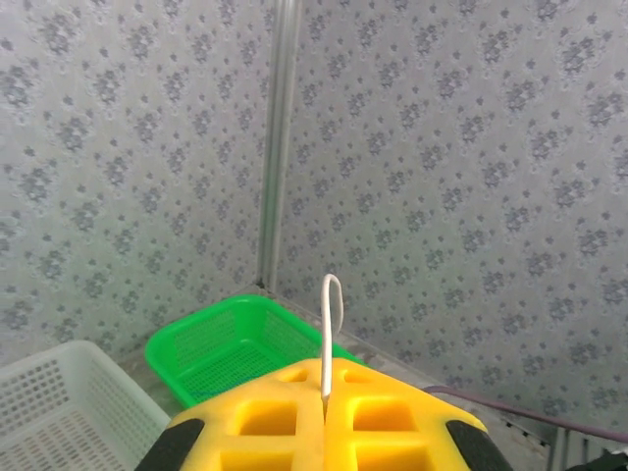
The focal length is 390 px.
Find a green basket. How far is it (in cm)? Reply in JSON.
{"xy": [242, 338], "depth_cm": 80.2}
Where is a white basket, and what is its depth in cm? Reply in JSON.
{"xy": [75, 412], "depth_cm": 61.0}
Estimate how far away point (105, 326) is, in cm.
70.6
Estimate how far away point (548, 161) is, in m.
0.61
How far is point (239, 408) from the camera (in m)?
0.07
